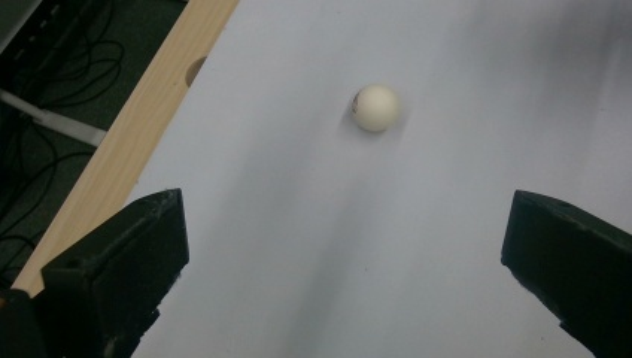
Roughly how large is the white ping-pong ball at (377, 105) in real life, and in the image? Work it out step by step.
True size: about 3.9 cm
Edge pixels: (359, 125), (392, 91)
Apparent size = sqrt((392 - 359)^2 + (125 - 91)^2) = 47 px
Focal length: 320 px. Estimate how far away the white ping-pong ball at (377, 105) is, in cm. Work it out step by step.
Depth = focal length * true size / apparent size = 320 * 3.9 / 47 = 26.6 cm
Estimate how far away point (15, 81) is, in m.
1.47
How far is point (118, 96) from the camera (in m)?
1.32
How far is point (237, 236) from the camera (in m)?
0.29
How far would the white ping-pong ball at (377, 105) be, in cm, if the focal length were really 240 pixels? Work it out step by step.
Depth = focal length * true size / apparent size = 240 * 3.9 / 47 = 19.9 cm
